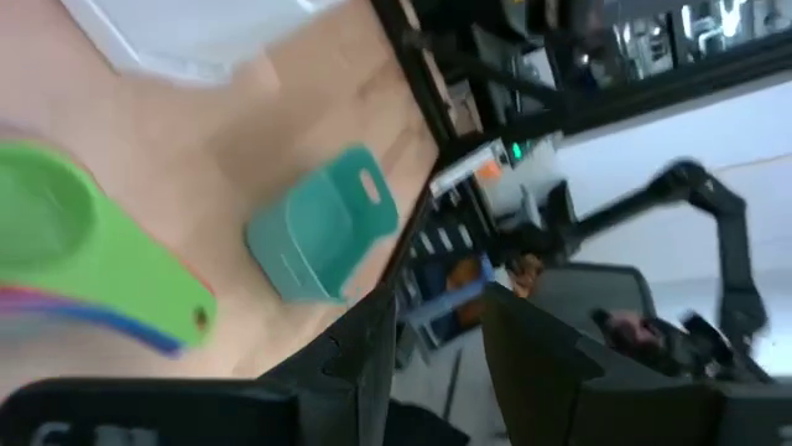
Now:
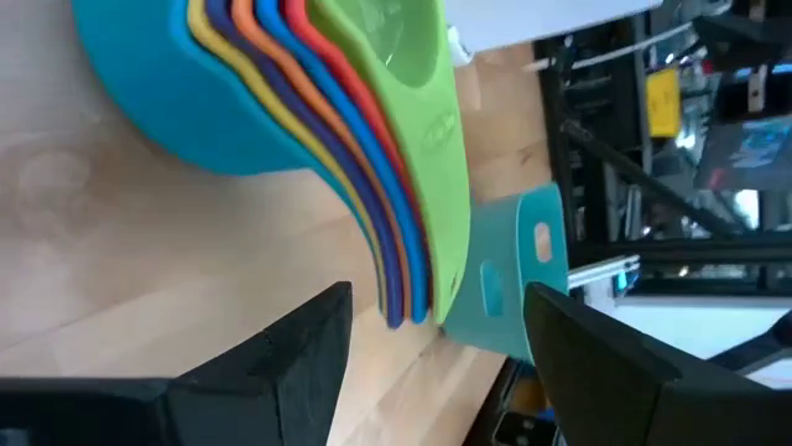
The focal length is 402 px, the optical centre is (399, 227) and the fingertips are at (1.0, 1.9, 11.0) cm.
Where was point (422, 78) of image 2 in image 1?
[84, 235]
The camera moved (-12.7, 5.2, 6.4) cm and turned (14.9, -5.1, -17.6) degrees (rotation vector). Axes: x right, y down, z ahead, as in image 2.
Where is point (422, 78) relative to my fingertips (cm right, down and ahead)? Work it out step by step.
In image 1: (84, 235)
Lens distortion: small
Without the rotation = (84, 235) rotated by (-14.9, 5.1, 17.6) degrees = (132, 250)
Disparity in x = 132 - 422 = -290 px
Pixels from centre = 132 - 399 = -267 px
Depth = (focal length * move right - pixels from centre * move ahead) / disparity = (402 * (-12.7) - (-267) * 6.4) / (-290) = (-5105.4 - (-1708.8)) / (-290) = -3396.6 / (-290) = 11.7 cm
Right of the camera = (x - centre x) * depth / focal length = (422 - 399) * 11.7 / 402 = 0.7 cm
Down from the camera = (y - centre y) * depth / focal length = (78 - 227) * 11.7 / 402 = -4.3 cm
Offset = (right, down, depth) - fingertips = (0.7, -4.3, 11.7) - (1.0, 1.9, 11.0) = (-0.3, -6.2, 0.7) cm
Would the fingertips close on that exact spot? no
